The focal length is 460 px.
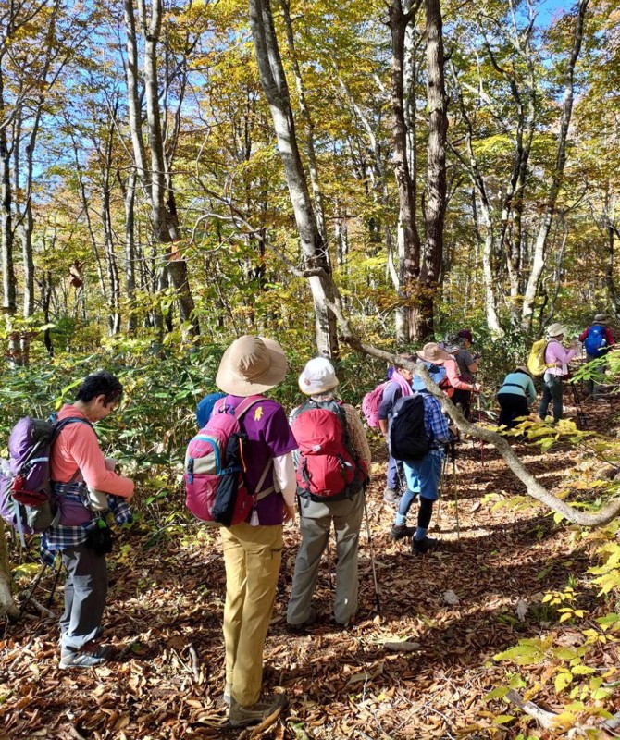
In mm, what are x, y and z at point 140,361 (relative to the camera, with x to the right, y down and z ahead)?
(-2194, -114, 5895)

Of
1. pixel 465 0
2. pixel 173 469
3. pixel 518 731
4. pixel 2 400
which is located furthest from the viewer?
pixel 465 0

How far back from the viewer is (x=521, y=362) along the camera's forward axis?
1026 centimetres

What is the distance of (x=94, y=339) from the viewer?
59.6 ft

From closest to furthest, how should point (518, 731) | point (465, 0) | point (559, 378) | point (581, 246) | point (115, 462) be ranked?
1. point (518, 731)
2. point (115, 462)
3. point (559, 378)
4. point (465, 0)
5. point (581, 246)

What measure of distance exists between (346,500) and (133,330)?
4786mm

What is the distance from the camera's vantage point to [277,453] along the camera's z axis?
2516mm

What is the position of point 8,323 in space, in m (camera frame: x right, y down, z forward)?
(-3.61, -0.56, 5.46)

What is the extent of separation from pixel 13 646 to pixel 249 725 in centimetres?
181

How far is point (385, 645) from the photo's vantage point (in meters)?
3.29

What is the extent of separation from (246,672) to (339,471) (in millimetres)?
1305

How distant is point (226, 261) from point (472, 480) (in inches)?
210

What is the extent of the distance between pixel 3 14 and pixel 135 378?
9.29 m

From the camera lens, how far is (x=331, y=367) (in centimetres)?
338

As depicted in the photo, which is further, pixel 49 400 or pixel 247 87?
pixel 247 87

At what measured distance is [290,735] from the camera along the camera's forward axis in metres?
2.57

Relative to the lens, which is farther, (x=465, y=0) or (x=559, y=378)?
(x=465, y=0)

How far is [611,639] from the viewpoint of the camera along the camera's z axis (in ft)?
9.08

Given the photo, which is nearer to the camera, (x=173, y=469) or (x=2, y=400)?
(x=2, y=400)

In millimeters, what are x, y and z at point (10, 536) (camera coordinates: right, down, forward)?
(-2851, 1582, 4344)

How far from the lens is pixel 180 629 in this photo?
3.46 m

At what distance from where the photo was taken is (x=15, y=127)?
1213 cm

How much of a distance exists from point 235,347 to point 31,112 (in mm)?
13790
